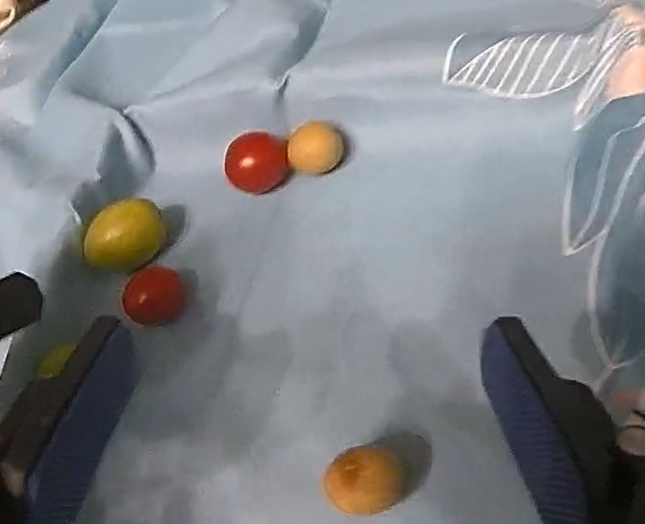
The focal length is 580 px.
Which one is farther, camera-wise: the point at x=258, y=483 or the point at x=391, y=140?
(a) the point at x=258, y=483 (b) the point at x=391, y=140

b

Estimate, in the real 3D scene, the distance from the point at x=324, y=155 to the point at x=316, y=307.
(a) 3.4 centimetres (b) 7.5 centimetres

b

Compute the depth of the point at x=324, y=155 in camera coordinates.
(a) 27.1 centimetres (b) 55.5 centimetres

a

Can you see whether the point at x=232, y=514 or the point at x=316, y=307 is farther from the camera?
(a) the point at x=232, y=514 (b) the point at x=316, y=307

b

